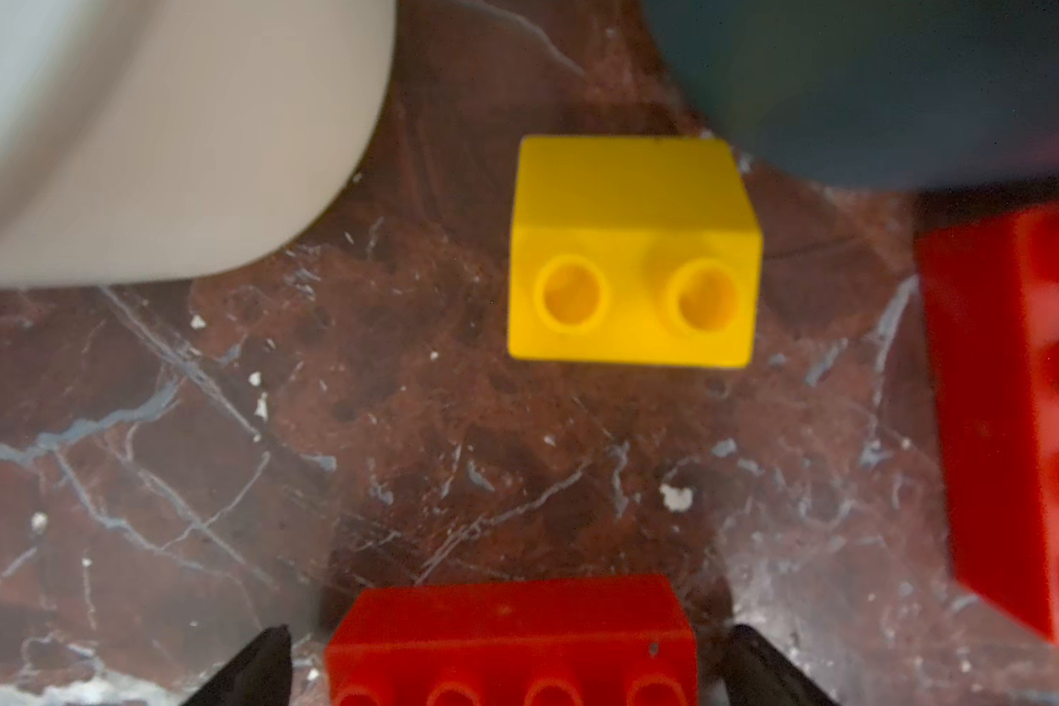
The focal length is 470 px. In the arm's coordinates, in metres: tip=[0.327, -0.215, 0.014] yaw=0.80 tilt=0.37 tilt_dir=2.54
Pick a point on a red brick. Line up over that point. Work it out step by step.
Red brick: pixel (512, 690)
Spot straight below the gripper: (501, 661)
Error right in the picture ~ 0.002 m
Error up in the picture ~ 0.005 m, after correcting for the viewing angle (in raw pixels, the point is below the landing spot)
Picture right, in the arm's axes = (cos(yaw), sin(yaw)) = (cos(0.80), sin(0.80)) = (0.697, 0.717)
Picture up, in the arm's axes = (-sin(yaw), cos(yaw)) = (-0.717, 0.697)
Move = error right * picture right + error up * picture up = 0.002 * (0.697, 0.717) + 0.005 * (-0.717, 0.697) = (-0.002, 0.005) m
Goal = tip + move = (0.327, -0.215) + (-0.002, 0.005) = (0.325, -0.210) m
Distance to move = sqrt((-0.002)**2 + 0.005**2) = 0.005 m
Already lined up (within 0.02 m)? 0.005 < 0.02, so yes
